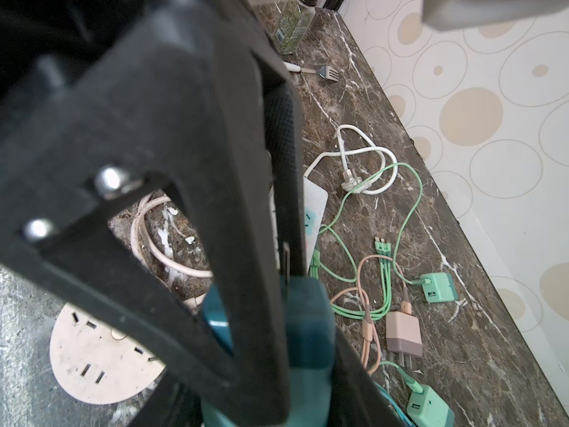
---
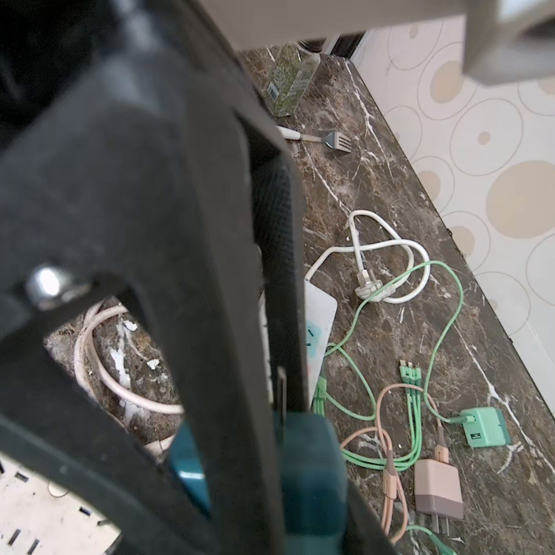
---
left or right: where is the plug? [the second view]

Right.

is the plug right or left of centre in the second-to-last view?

Right.

